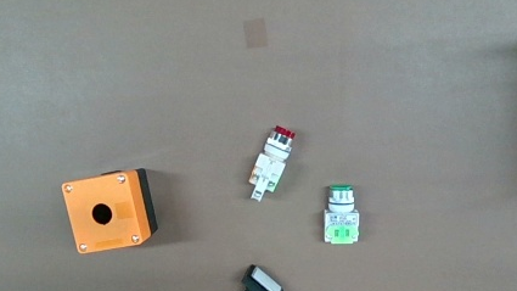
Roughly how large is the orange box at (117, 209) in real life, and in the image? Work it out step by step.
Real span ≈ 8.7 cm
Endpoints: (69, 220), (151, 203)
Span in pixels = √((151 − 69)² + (220 − 203)²) = 84 px
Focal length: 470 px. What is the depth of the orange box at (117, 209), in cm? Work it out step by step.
Depth = focal length × real span / span in pixels = 470 × 8.7 / 84 = 48.7 cm
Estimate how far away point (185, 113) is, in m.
0.530
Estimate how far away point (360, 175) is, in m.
0.537
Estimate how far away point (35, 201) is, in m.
0.553
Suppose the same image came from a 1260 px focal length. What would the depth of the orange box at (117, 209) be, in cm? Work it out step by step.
Depth = focal length × real span / span in pixels = 1260 × 8.7 / 84 = 130.5 cm
